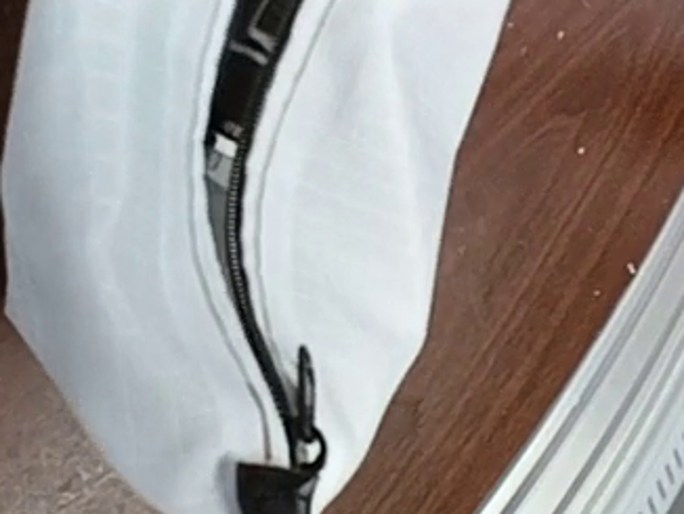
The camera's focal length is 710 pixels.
How far is the surface at (200, 217) from where the picture was taken? approximately 8.7 cm
How far is the surface at (95, 361) from where the picture was taken? approximately 8.2 cm
How far is the surface at (76, 267) from where the picture was taken? approximately 8.2 cm
How far is the surface at (338, 45) from where the picture was taken? approximately 10.7 cm
How far is the surface at (28, 116) from where the picture was taken? approximately 8.5 cm
How far is the surface at (418, 416) from where the picture was taken? approximately 25.6 cm
